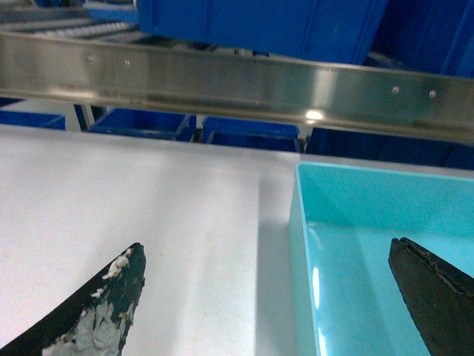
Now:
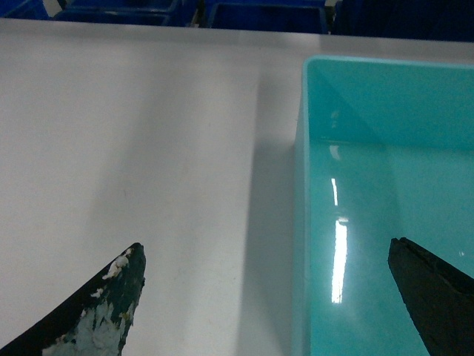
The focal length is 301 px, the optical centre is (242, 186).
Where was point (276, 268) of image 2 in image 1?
[281, 311]
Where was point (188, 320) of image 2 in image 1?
[213, 351]
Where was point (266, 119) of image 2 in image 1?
[266, 206]
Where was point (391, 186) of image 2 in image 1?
[362, 254]
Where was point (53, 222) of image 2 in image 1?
hidden
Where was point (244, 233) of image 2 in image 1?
[255, 286]
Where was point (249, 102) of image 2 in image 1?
[253, 195]
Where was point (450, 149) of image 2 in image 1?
[400, 230]
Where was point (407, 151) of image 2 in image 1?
[370, 231]
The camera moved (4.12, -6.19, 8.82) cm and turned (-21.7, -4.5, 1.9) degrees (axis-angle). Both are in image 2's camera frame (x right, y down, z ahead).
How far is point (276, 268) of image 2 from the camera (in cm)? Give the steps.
Same point in image 1: (281, 311)
Lens distortion: small
With the camera's turn undone = (281, 311) rotated by (21.7, 4.5, -1.9) degrees = (304, 190)
Shift in y = 190 − 268 = -78 px
Pixels from centre = 190 − 186 = 4 px
Depth = (focal length × move down − pixels from centre × move ahead) / shift = (301 × (-6.19) − 4 × 8.82) / (-78) = (-1863.19 − 35.28) / (-78) = -1898.47 / (-78) = 24.3 cm
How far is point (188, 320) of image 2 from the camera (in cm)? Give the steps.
Same point in image 1: (213, 351)
Lens distortion: small
With the camera's turn undone = (213, 351) rotated by (21.7, 4.5, -1.9) degrees = (242, 223)
Shift in y = 223 − 320 = -97 px
Pixels from centre = 223 − 186 = 37 px
Depth = (focal length × move down − pixels from centre × move ahead) / shift = (301 × (-6.19) − 37 × 8.82) / (-97) = (-1863.19 − 326.34) / (-97) = -2189.53 / (-97) = 22.6 cm
